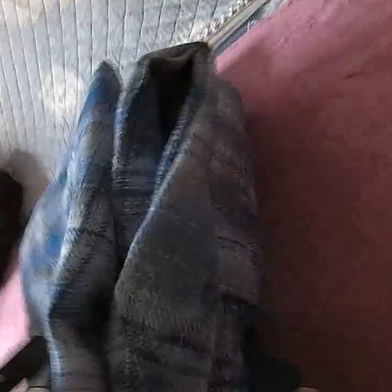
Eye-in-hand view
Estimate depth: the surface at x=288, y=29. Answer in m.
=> ~0.242 m
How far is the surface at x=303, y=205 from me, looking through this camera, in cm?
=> ~14.4 cm
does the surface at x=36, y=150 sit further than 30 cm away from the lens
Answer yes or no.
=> yes
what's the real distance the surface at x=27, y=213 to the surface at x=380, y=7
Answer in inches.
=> ~25.4 in
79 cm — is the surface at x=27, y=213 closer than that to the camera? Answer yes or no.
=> yes
